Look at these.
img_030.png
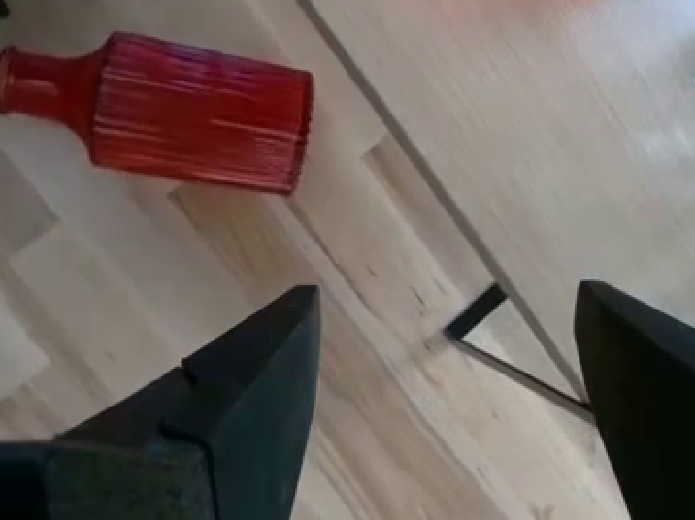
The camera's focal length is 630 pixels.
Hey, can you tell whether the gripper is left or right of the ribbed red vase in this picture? right
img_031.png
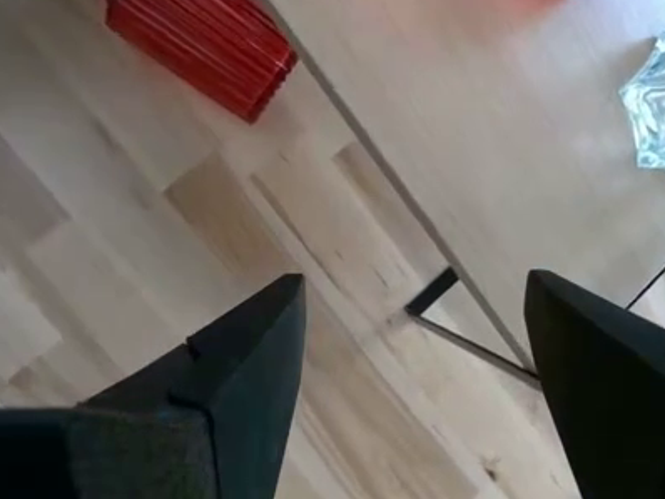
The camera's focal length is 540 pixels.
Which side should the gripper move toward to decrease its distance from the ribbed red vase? left
